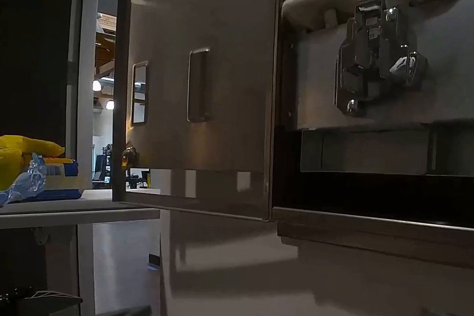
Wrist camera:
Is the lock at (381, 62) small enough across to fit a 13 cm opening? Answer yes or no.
Yes
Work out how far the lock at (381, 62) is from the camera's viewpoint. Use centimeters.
Around 31.6 cm.
